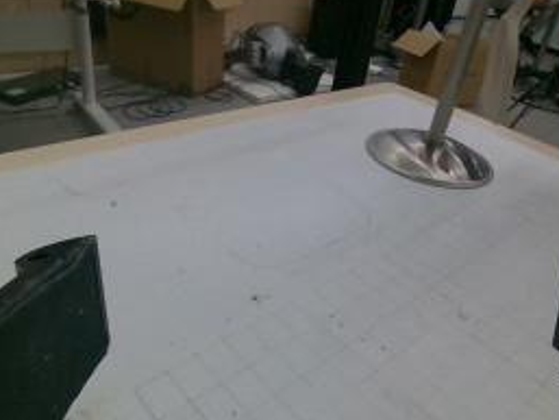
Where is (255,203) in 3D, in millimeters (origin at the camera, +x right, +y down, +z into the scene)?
(-22, -6, 432)

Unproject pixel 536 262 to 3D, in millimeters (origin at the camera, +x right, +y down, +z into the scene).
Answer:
(226, 46, 410)

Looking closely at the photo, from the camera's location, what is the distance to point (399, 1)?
370.7 cm

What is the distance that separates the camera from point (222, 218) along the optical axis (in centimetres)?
40.3

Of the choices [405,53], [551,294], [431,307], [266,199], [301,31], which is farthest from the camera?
[301,31]

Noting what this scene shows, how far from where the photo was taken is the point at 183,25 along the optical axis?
7.442ft

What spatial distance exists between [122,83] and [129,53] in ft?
0.520

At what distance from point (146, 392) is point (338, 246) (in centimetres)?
19.8

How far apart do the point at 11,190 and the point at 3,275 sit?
0.374 feet

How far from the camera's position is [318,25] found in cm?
324.8

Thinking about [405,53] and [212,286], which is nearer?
[212,286]

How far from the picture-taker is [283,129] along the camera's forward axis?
0.599m

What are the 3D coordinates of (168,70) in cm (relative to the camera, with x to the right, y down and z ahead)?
(-56.0, -70.1, 242.0)

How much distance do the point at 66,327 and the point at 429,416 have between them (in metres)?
0.241

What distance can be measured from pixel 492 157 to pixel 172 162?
409 millimetres

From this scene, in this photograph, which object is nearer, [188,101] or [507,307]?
[507,307]

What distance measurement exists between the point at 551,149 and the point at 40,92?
2168mm

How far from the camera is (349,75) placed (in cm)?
187.3

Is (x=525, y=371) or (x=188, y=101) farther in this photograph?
(x=188, y=101)

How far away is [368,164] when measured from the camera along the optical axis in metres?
0.542

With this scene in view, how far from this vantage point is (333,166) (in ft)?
1.712

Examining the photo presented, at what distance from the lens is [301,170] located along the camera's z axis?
1.651 feet

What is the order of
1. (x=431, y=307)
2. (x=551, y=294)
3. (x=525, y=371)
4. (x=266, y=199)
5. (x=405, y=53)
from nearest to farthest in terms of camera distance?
(x=525, y=371), (x=431, y=307), (x=551, y=294), (x=266, y=199), (x=405, y=53)
